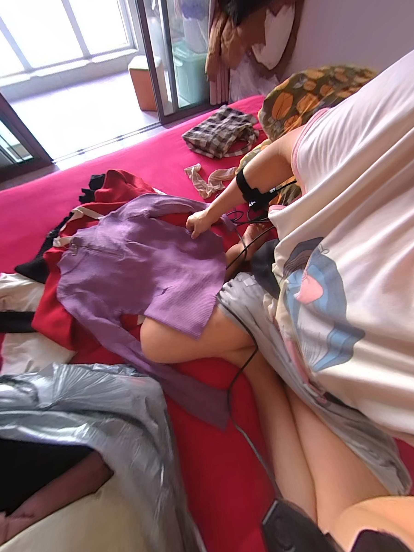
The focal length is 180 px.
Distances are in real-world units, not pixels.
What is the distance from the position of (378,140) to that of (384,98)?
3.5cm

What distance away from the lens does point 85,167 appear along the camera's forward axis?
29.09 inches

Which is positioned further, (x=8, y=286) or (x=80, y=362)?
(x=8, y=286)

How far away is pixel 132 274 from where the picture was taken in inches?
19.34

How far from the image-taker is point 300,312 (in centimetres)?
30.2

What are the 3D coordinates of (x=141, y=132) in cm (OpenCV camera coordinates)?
(-60.5, -132.7, 162.2)

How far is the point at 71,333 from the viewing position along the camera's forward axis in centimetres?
43.8

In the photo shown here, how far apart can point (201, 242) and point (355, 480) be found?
1.914 ft

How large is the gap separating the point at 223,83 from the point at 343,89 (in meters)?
1.65

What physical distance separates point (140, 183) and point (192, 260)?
1.211 feet

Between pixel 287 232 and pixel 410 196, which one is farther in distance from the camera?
pixel 287 232

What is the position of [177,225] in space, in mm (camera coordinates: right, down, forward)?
(-96, -163, 567)

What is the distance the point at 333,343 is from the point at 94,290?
53.7cm

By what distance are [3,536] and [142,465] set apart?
4.75 inches

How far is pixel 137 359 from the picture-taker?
1.424 ft

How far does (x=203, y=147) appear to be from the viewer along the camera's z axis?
0.74m

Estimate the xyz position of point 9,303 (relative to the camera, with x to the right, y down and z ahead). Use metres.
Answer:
(-0.537, 0.074, 0.478)

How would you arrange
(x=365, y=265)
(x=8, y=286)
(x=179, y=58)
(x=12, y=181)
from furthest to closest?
(x=179, y=58), (x=12, y=181), (x=8, y=286), (x=365, y=265)

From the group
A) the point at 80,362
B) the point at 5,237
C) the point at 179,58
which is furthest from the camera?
the point at 179,58

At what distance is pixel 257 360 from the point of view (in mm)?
460

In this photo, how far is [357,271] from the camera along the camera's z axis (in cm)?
19.1

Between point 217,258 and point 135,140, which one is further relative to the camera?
point 135,140

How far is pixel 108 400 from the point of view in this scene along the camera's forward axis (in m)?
0.24
